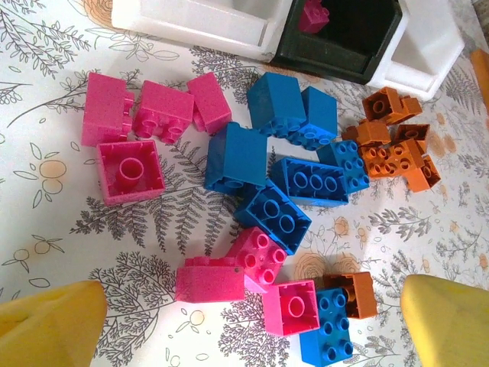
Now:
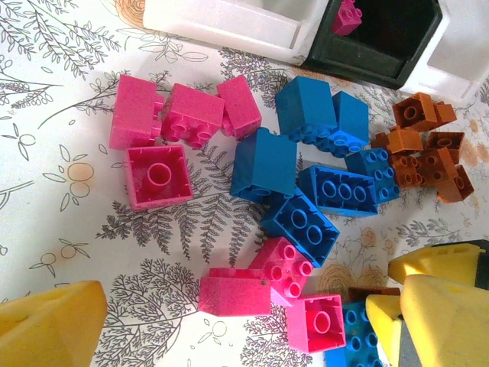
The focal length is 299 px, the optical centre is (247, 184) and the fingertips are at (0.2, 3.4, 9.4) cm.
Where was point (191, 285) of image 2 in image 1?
[167, 276]
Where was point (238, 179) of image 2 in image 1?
[211, 173]
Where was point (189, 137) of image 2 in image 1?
[162, 133]
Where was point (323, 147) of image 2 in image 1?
[295, 141]
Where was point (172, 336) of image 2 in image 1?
[149, 326]
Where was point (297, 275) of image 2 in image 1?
[271, 263]
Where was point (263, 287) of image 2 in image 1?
[237, 274]
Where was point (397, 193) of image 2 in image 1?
[367, 183]
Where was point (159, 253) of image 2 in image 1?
[134, 246]
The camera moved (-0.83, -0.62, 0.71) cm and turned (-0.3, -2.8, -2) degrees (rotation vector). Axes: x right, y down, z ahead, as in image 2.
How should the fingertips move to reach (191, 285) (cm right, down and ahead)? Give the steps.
Same point in image 1: (167, 276)
Lens distortion: small
Without the rotation = (167, 276) rotated by (0.3, 2.8, 2) degrees = (180, 271)
Shift in y = 271 - 285 = -14 px
Pixels from centre = 271 - 184 = 87 px
Depth = (focal length * move down - pixels from centre * move ahead) / shift = (299 * (-0.62) - 87 * 0.71) / (-14) = (-185.38 - 61.77) / (-14) = -247.15 / (-14) = 17.7 cm
Right of the camera = (x - centre x) * depth / focal length = (191 - 247) * 17.7 / 299 = -3.3 cm
Down from the camera = (y - centre y) * depth / focal length = (285 - 184) * 17.7 / 299 = 6.0 cm
Offset = (right, down, depth) - fingertips = (-3.3, 6.0, 17.7) - (0.2, 3.4, 9.4) = (-3.5, 2.6, 8.3) cm
Between the fingers? no
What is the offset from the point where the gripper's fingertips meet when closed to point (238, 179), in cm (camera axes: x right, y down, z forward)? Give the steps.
Same point in image 1: (211, 173)
Lens distortion: small
Without the rotation = (211, 173) rotated by (0.3, 2.8, 2) degrees = (226, 170)
Shift in x = 226 - 238 = -12 px
Pixels from centre = 226 - 247 = -21 px
Depth = (focal length * move right - pixels from centre * move ahead) / shift = (299 * (-0.83) - (-21) * 0.71) / (-12) = (-248.17 - (-14.91)) / (-12) = -233.26 / (-12) = 19.4 cm
Right of the camera = (x - centre x) * depth / focal length = (238 - 247) * 19.4 / 299 = -0.6 cm
Down from the camera = (y - centre y) * depth / focal length = (179 - 184) * 19.4 / 299 = -0.3 cm
Offset = (right, down, depth) - fingertips = (-0.6, -0.3, 19.4) - (0.2, 3.4, 9.4) = (-0.8, -3.7, 10.0) cm
Between the fingers? no
